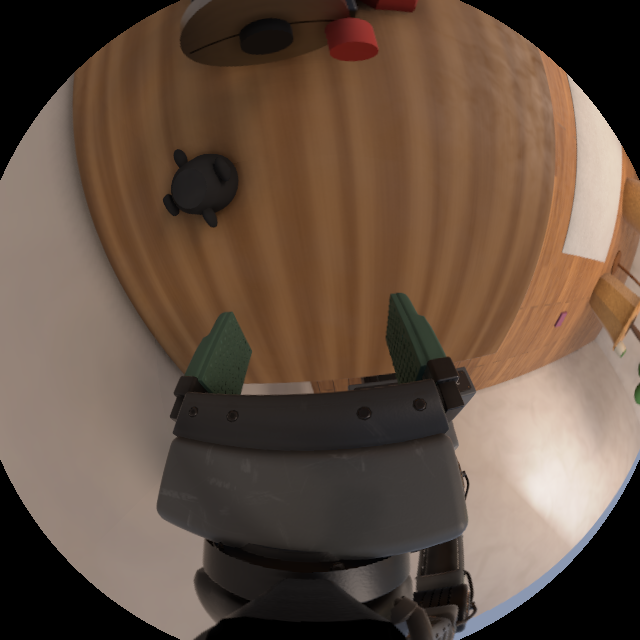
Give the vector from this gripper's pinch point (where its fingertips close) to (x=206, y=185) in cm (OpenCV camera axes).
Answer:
(-7.6, -10.0, -1.8)

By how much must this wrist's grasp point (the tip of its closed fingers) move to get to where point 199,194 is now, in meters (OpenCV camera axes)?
(-0.083, -0.095, -0.014)

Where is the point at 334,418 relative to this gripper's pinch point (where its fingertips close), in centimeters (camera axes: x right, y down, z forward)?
(0.9, 2.6, -7.3)

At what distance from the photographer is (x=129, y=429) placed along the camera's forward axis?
0.587 feet

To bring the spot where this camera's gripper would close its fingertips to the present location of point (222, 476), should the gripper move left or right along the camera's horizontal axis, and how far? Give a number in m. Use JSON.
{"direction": "left", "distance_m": 0.024}

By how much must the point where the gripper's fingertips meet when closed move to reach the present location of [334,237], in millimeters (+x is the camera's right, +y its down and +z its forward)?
(18, -78, 48)

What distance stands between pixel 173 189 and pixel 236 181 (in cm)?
5.3

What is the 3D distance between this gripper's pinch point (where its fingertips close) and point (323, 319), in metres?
0.111

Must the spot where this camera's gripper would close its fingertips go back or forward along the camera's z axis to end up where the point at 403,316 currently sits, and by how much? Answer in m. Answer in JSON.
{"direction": "back", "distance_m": 0.033}

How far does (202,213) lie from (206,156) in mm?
48

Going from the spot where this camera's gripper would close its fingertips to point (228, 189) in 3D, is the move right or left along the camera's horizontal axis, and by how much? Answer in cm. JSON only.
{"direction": "left", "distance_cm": 6.7}

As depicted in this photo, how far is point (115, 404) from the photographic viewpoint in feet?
0.552

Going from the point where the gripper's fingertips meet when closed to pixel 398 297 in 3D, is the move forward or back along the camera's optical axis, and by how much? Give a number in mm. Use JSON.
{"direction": "back", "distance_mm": 21}

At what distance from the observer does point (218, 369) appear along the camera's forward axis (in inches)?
3.91

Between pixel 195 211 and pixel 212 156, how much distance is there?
0.047 meters

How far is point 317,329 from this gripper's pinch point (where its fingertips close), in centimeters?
12.1

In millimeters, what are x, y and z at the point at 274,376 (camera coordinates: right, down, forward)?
(-71, 89, 317)

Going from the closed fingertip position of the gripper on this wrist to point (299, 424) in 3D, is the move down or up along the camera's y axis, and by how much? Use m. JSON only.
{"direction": "down", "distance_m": 0.028}

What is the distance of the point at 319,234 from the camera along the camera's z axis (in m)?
0.177

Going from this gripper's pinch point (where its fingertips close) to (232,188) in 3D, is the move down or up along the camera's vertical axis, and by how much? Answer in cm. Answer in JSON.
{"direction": "up", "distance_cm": 11.0}
